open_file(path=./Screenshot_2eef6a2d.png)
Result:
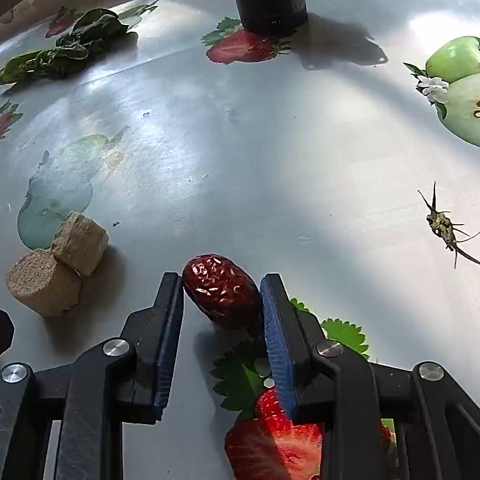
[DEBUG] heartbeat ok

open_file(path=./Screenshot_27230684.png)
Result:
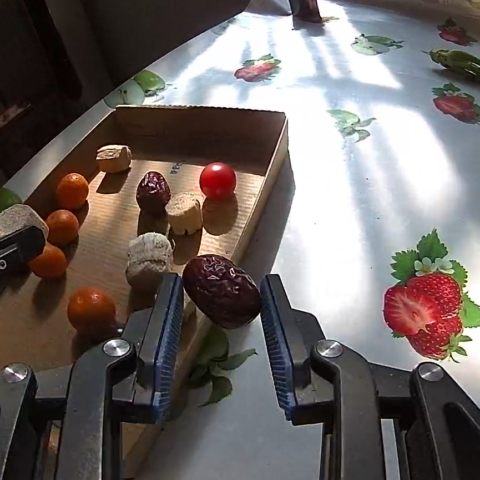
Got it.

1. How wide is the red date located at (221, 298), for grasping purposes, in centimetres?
2.1
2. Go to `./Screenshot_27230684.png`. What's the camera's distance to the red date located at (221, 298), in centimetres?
11.2
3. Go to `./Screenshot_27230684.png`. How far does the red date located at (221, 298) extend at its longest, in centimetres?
3.1
